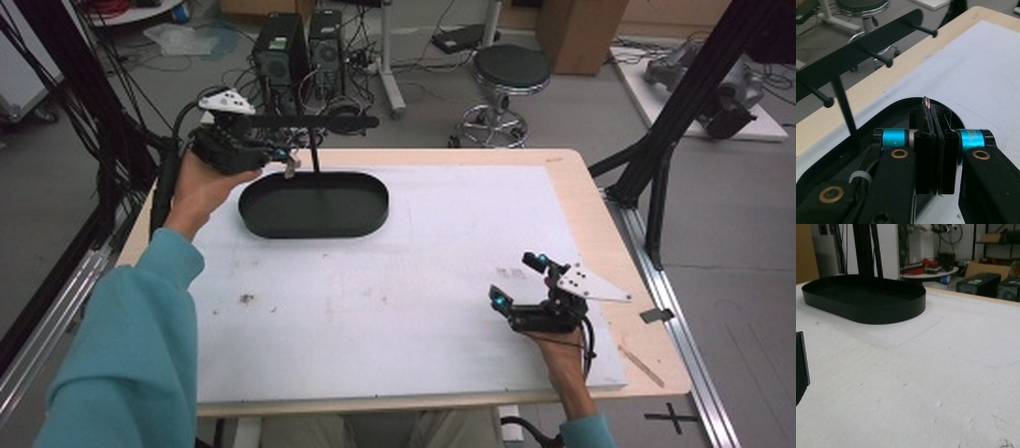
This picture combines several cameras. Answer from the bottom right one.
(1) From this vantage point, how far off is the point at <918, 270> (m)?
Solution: 2.846 m
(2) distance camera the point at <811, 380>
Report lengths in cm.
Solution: 24.7 cm
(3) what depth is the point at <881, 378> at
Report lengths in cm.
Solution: 24.7 cm
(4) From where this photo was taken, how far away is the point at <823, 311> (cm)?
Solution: 43.1 cm
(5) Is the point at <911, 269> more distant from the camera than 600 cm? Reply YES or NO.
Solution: NO
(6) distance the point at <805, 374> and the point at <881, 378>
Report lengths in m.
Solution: 0.160 m
